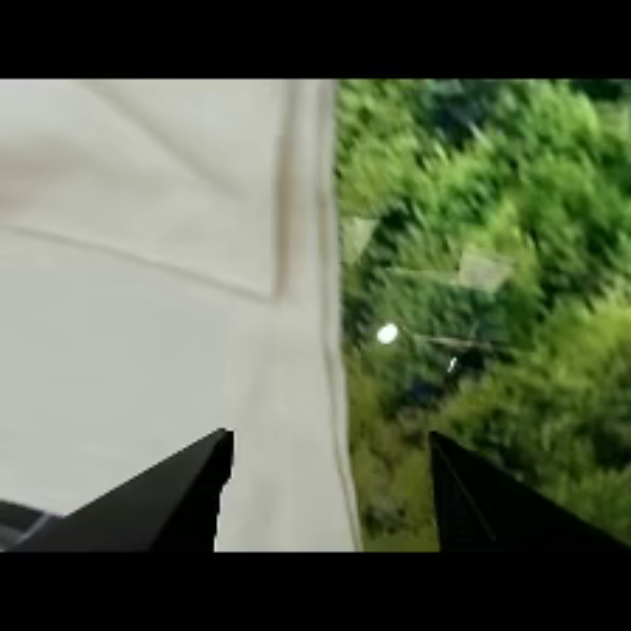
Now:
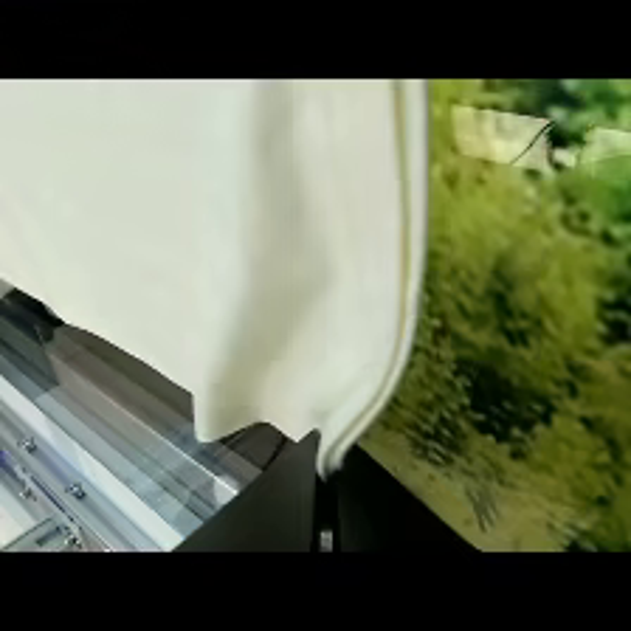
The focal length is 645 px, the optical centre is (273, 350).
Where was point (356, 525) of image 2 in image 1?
on the gripper
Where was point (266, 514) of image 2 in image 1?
on the gripper
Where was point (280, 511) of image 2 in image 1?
on the gripper
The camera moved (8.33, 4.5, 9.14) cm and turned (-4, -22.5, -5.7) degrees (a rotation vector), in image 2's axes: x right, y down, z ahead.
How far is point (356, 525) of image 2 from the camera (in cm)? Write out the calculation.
In image 1: it moves with the camera, so can't triangulate
Depth ≈ 11.5 cm
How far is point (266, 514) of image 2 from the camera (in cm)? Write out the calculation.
In image 1: it moves with the camera, so can't triangulate
Depth ≈ 11.5 cm
